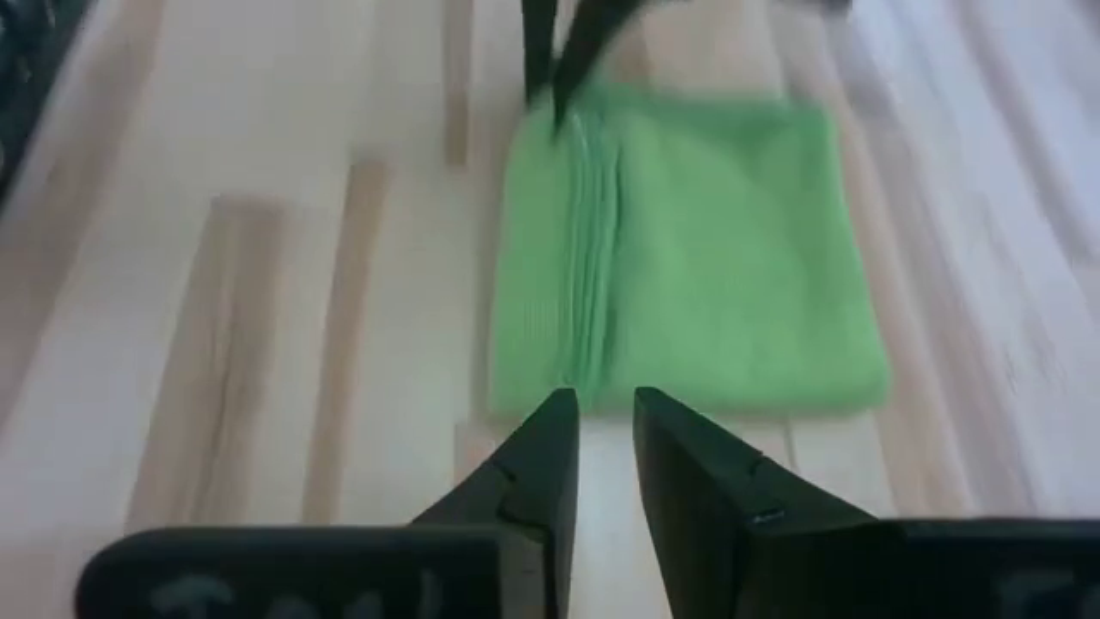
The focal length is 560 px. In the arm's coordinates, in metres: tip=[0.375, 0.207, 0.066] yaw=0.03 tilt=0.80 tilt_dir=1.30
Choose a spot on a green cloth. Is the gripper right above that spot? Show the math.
Green cloth: pixel (681, 286)
Where the gripper would land: (513, 461)
Offset right in the picture ≈ 0.068 m
Offset up in the picture ≈ 0.072 m
Picture right, in the arm's axes = (cos(yaw), sin(yaw)) = (cos(0.03), sin(0.03)) = (1.000, 0.030)
Picture up, in the arm's axes = (-sin(yaw), cos(yaw)) = (-0.030, 1.000)
Move = offset right × picture right + offset up × picture up = 0.068 × (1.000, 0.030) + 0.072 × (-0.030, 1.000) = (0.066, 0.074) m
Target = tip + move = (0.375, 0.207) + (0.066, 0.074) = (0.441, 0.281) m
Distance to move = √(0.066² + 0.074²) = 0.099 m
Lined up (within 0.02 m)? 0.099 ≥ 0.02, so no
